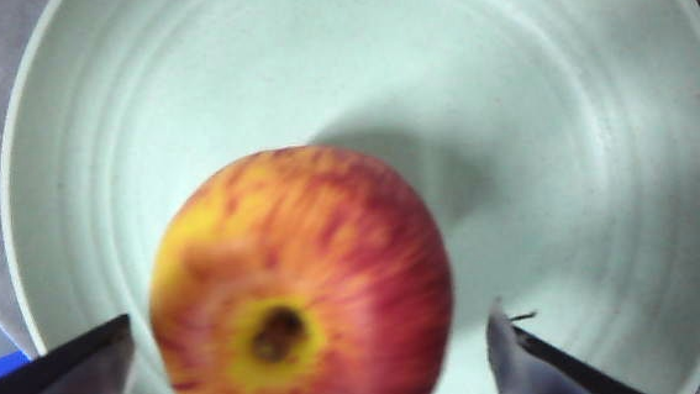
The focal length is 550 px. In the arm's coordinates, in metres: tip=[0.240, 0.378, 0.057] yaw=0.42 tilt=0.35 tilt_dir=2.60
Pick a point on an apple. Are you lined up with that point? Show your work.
Apple: pixel (303, 306)
Where the gripper would land: (314, 330)
Gap right in the image: about 0.003 m
Gap up in the image: about 0.011 m
Image right, in the arm's axes = (cos(yaw), sin(yaw)) = (cos(0.42), sin(0.42)) = (0.913, 0.408)
Image up, in the arm's axes = (-sin(yaw), cos(yaw)) = (-0.408, 0.913)
Move = gap right * image right + gap up * image up = 0.003 * (0.913, 0.408) + 0.011 * (-0.408, 0.913) = (-0.002, 0.011) m
Target = tip + move = (0.240, 0.378) + (-0.002, 0.011) = (0.238, 0.389) m
Length of the move = sqrt((-0.002)^2 + 0.011^2) = 0.011 m
Lined up (within 0.02 m)? 0.011 < 0.02, so yes
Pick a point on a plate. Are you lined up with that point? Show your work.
Plate: pixel (405, 78)
Where the gripper would land: (314, 330)
Gap right in the image: about 0.018 m
Gap up in the image: about 0.065 m
Image right, in the arm's axes = (cos(yaw), sin(yaw)) = (cos(0.42), sin(0.42)) = (0.913, 0.408)
Image up, in the arm's axes = (-sin(yaw), cos(yaw)) = (-0.408, 0.913)
Move = gap right * image right + gap up * image up = 0.018 * (0.913, 0.408) + 0.065 * (-0.408, 0.913) = (-0.010, 0.067) m
Target = tip + move = (0.240, 0.378) + (-0.010, 0.067) = (0.230, 0.445) m
Length of the move = sqrt((-0.010)^2 + 0.067^2) = 0.068 m
Lined up (within 0.02 m)? 0.068 >= 0.02, so no
